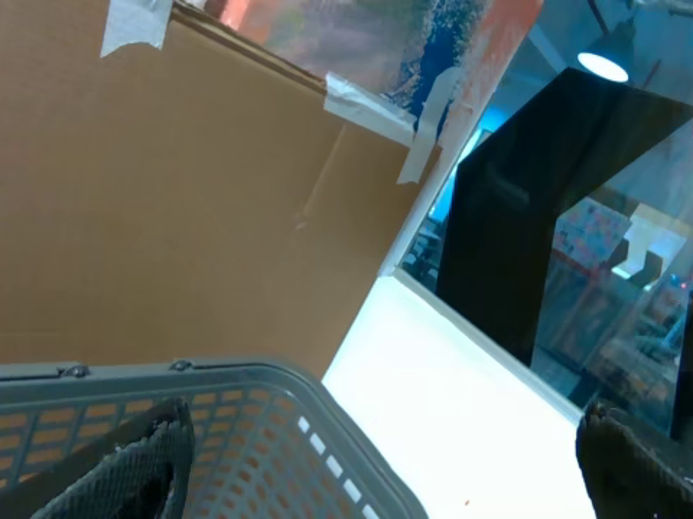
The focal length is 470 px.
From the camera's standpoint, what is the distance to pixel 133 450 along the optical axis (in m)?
0.08

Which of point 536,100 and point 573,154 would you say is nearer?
point 573,154

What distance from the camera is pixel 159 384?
49.1 cm

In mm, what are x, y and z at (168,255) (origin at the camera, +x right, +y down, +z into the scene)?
(-213, -4, 581)

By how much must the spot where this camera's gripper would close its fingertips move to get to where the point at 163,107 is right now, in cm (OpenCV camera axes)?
(-19.1, -18.9, 39.5)

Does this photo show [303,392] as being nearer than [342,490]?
No

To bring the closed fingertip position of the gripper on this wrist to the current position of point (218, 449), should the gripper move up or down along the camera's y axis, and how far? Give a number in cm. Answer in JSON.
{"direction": "down", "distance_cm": 20.3}

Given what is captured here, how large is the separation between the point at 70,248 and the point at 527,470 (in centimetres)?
63.7

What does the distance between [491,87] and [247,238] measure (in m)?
0.48

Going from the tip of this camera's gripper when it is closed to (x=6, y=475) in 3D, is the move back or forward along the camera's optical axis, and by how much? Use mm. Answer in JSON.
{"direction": "forward", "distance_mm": 338}

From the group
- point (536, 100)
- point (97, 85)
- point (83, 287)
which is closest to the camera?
point (97, 85)

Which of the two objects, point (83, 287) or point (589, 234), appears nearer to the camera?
point (83, 287)

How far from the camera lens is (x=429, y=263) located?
835 millimetres

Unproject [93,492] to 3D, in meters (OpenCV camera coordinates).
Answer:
(-0.036, 0.033, 0.069)

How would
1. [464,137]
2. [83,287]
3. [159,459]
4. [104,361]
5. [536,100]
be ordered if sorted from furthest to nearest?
[464,137] → [536,100] → [104,361] → [83,287] → [159,459]

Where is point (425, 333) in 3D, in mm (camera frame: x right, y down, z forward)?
(134, 126, 787)

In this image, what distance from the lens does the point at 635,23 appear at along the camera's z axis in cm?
64.8

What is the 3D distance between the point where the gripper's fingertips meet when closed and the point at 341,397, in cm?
82.4

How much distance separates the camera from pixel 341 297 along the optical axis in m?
0.82

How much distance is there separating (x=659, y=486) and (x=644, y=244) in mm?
647

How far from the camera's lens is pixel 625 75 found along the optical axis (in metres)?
0.65

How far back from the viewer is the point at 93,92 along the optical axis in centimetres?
44.8

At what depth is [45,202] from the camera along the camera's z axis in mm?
472

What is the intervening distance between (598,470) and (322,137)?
58.3 centimetres

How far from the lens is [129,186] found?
511 mm

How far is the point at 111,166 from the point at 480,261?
545 mm

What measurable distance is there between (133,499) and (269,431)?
54.6cm
